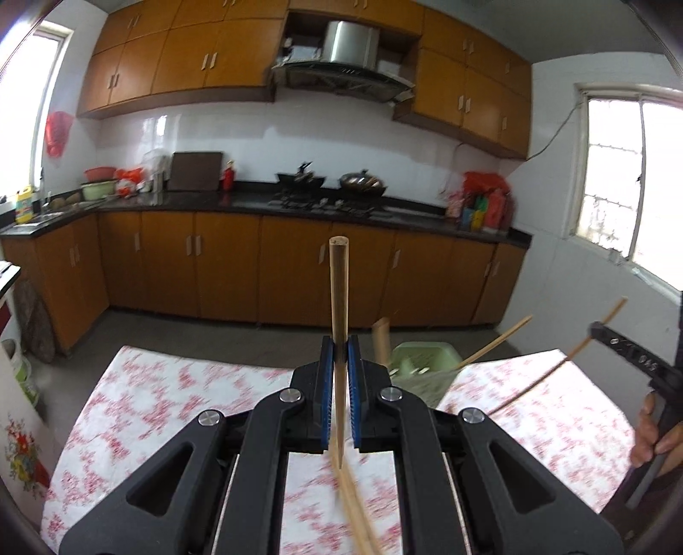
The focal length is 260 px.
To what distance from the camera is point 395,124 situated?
5.659 ft

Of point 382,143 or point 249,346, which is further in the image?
point 382,143

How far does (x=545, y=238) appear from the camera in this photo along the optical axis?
1499 millimetres

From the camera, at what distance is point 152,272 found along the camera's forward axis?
1.29m

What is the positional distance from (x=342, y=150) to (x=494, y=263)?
1360 mm

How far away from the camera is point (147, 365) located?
375 millimetres

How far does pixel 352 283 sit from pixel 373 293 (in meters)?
0.15

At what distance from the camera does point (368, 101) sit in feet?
5.34

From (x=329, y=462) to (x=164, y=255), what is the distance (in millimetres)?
1444

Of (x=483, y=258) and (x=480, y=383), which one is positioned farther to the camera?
(x=483, y=258)

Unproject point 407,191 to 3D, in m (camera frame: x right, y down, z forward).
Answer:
(0.519, -0.669, 1.946)

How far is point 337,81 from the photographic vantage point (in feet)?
4.31

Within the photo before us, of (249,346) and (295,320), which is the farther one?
(295,320)

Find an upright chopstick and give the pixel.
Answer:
(339, 290)

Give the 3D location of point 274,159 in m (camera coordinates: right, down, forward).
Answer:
(-0.471, -0.835, 1.696)

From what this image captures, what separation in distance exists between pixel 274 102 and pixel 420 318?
72.49 inches

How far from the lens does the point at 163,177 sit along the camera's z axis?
1.52 metres

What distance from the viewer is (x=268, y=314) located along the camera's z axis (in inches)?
60.57
